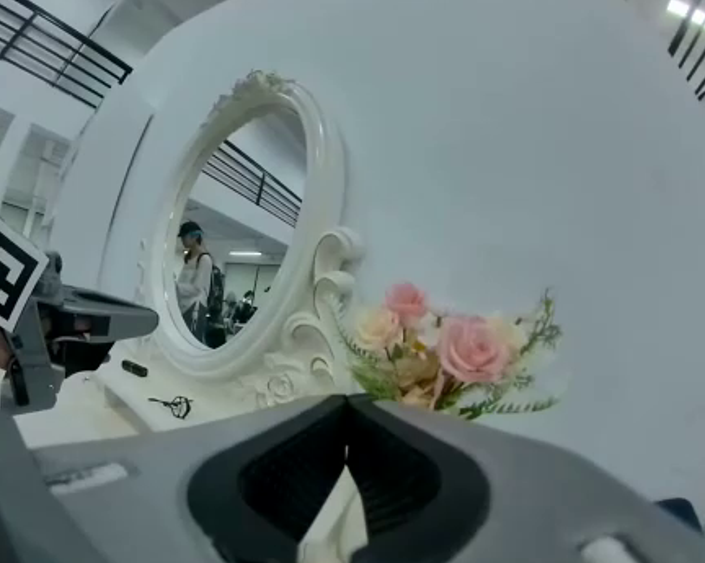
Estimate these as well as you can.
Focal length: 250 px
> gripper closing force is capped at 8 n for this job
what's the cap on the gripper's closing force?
the closing force is capped at 8 n.
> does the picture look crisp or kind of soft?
it looks kind of soft, with fine details a bit blurry.
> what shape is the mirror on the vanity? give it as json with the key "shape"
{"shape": "oval"}
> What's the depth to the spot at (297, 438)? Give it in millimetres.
72
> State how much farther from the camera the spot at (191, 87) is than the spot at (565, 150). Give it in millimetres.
449
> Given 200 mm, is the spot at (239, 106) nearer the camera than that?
no
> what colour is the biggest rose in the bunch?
pink
